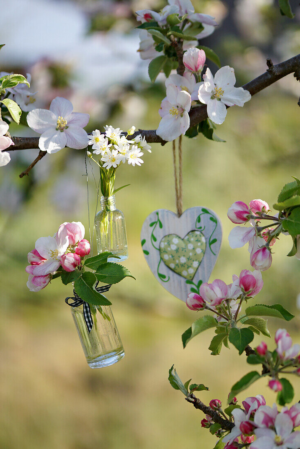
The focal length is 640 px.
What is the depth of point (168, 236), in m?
0.58
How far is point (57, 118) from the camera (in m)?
0.45
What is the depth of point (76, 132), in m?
0.45
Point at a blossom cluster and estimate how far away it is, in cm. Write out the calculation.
Position in the image: (226, 294)
Opposite edges: (188, 308), (261, 280)
Apparent span = √((261 − 188)² + (308 − 280)²) = 78 px
Physical span ≈ 5.2 cm
Depth = focal length × physical span ÷ apparent span = 640 × 5.2 ÷ 78 = 42.7 cm
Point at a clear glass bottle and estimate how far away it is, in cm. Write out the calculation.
Position in the image: (111, 230)
Opposite edges: (105, 196), (116, 261)
Apparent span = √((116 − 105)² + (261 − 196)²) = 66 px
Physical span ≈ 5.2 cm
Depth = focal length × physical span ÷ apparent span = 640 × 5.2 ÷ 66 = 50.4 cm
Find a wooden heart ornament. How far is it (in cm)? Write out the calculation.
Position in the image: (182, 247)
Opposite edges: (177, 297), (184, 211)
Apparent span = √((184 − 177)² + (297 − 211)²) = 86 px
Physical span ≈ 7.8 cm
Depth = focal length × physical span ÷ apparent span = 640 × 7.8 ÷ 86 = 58.0 cm
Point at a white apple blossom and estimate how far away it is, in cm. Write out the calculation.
Position in the image: (59, 126)
Opposite edges: (27, 116), (88, 136)
Apparent span = √((88 − 27)² + (136 − 116)²) = 64 px
Physical span ≈ 4.5 cm
Depth = focal length × physical span ÷ apparent span = 640 × 4.5 ÷ 64 = 45.0 cm
